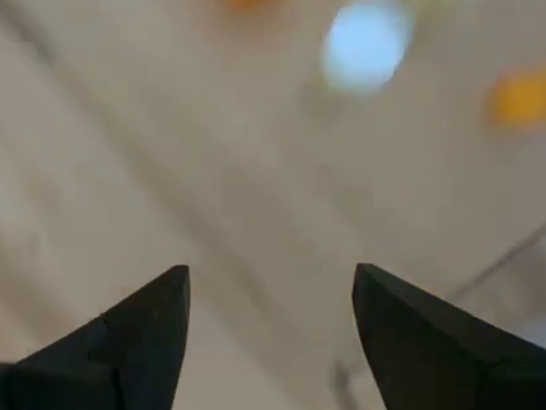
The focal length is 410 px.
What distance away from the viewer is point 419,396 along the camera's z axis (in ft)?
0.253

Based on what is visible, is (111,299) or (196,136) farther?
(111,299)

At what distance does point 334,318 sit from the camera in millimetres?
218

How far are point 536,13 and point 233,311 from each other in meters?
0.223

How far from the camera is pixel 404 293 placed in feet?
0.289

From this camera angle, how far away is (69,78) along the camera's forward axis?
242mm

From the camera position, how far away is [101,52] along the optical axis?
0.198 m

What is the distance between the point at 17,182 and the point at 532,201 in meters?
0.291

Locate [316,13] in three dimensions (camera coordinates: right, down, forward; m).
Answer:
(0.020, -0.091, 0.201)

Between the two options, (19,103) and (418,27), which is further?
(19,103)

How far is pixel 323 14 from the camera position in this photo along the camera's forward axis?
0.201 metres

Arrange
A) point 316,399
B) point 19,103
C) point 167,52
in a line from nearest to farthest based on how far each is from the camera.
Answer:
point 167,52, point 19,103, point 316,399

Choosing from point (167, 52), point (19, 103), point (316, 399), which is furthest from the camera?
point (316, 399)

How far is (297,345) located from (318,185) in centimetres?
11.5

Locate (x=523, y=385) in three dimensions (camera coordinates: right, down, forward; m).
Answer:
(0.031, 0.023, 0.054)

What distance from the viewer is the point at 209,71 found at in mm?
201

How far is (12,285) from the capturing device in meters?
0.254

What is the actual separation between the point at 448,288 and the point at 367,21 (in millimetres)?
141

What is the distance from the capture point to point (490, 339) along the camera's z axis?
0.068m

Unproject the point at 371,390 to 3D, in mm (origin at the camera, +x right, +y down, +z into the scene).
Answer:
(63, 120, 270)

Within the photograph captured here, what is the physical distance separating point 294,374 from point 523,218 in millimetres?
160

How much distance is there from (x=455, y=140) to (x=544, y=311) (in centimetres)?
12.0
